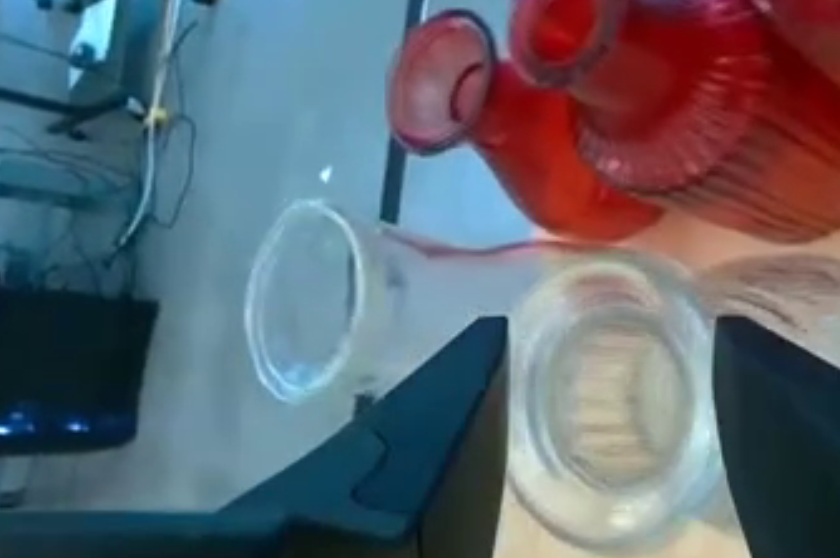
how far from the red vase at (723, 134) are the gripper tips right now
Answer in centimetres. Just the number. -> 9
